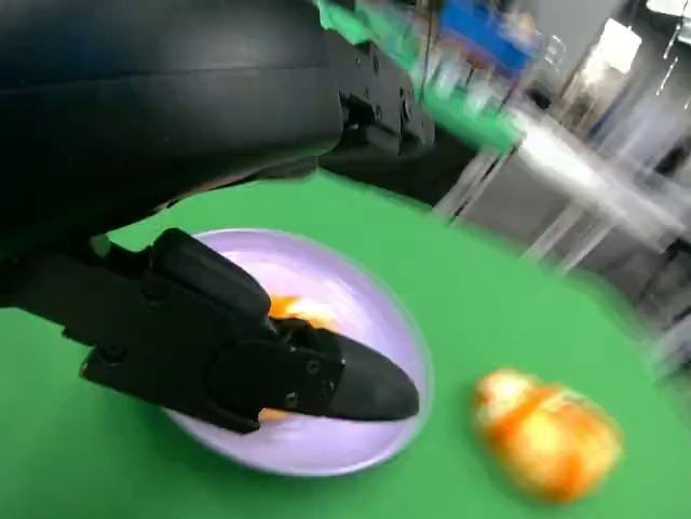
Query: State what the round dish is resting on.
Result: A green surface
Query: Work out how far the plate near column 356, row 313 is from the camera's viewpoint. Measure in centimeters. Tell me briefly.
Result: The plate near column 356, row 313 sits 35.6 cm from the camera.
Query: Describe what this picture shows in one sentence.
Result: A black robotic gripper reaches over a light purple plate holding an orange-and-cream item on a green surface, with a similar bread-like item lying to the right and a blurry room behind.
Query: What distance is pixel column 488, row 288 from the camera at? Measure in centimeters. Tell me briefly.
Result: Pixel column 488, row 288 lies at roughly 52.0 cm from the camera.
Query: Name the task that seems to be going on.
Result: Moving bread-like items onto a plate
